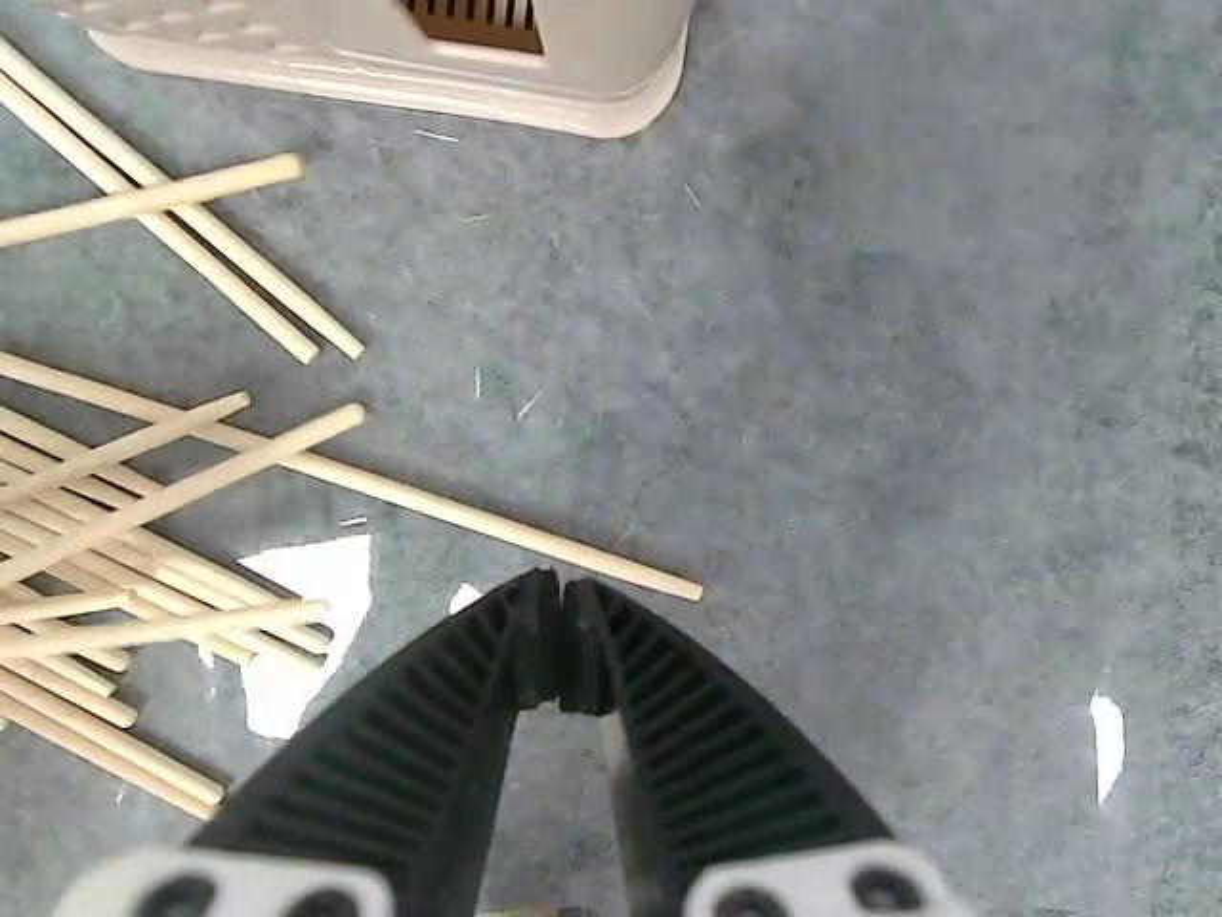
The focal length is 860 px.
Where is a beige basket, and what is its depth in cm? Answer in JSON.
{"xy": [592, 67], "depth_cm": 16.1}
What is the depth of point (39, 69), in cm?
20.8
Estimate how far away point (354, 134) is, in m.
0.215
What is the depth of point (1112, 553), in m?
0.243
